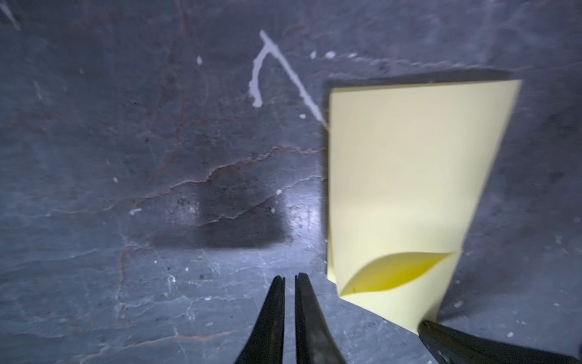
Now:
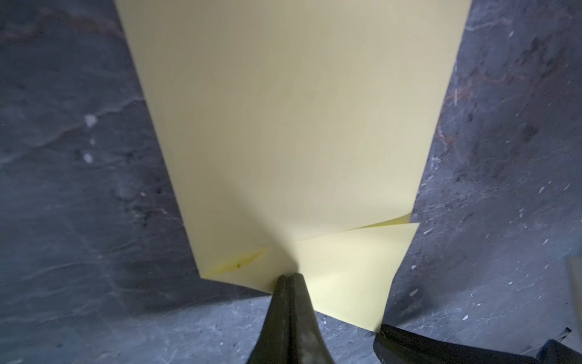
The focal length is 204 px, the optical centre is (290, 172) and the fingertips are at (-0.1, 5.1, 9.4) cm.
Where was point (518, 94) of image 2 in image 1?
[541, 151]
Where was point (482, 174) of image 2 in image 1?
[515, 209]
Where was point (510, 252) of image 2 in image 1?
[551, 274]
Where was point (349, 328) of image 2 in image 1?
[403, 330]
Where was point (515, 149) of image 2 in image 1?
[545, 189]
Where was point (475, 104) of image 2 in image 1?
[504, 161]
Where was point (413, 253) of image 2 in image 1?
[457, 270]
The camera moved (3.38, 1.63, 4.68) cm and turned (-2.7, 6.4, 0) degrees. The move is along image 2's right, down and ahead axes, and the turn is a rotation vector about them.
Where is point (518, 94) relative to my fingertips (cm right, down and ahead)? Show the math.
Same point in image 1: (541, 151)
Lens distortion: small
Corrected for the turn = (541, 151) rotated by (2.7, -6.4, 0) degrees = (492, 144)
Parallax in y = 144 - 94 = 50 px
Pixels from centre = 144 - 172 = -28 px
Depth = (focal length * move down - pixels from centre * move ahead) / parallax = (204 * 1.63 - (-28) * 4.68) / 50 = (332.52 - (-131.04)) / 50 = 463.56 / 50 = 9.3 cm
Right of the camera ~ 10.5 cm
Down from the camera ~ -3.3 cm
Offset = (right, down, depth) - fingertips = (10.5, -3.3, 9.3) - (-0.1, 5.1, 9.4) = (10.6, -8.4, -0.1) cm
Between the fingers? no
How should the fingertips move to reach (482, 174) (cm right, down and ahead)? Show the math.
Same point in image 1: (515, 209)
Lens distortion: small, but non-square pixels can throw off triangulation
Depth ~ 11.3 cm
Right of the camera = (x - centre x) * depth / focal length = (482 - 290) * 11.3 / 204 = 10.6 cm
Down from the camera = (y - centre y) * depth / focal length = (174 - 172) * 11.3 / 204 = 0.1 cm
Offset = (right, down, depth) - fingertips = (10.6, 0.1, 11.3) - (-0.1, 5.1, 9.4) = (10.7, -5.0, 1.9) cm
Between the fingers? no
